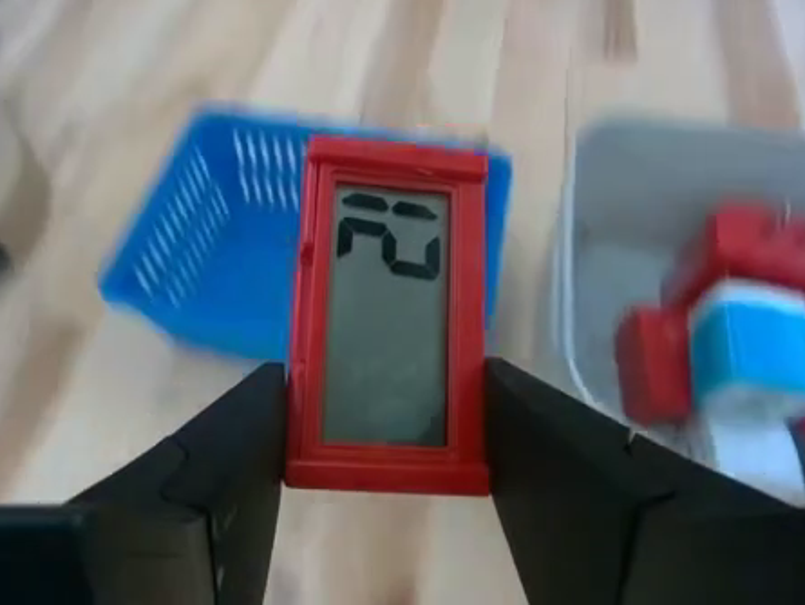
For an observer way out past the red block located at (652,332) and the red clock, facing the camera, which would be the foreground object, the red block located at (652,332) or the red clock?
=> the red block
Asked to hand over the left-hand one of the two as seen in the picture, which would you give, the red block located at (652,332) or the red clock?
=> the red clock
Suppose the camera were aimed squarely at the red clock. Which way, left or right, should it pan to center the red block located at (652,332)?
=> right
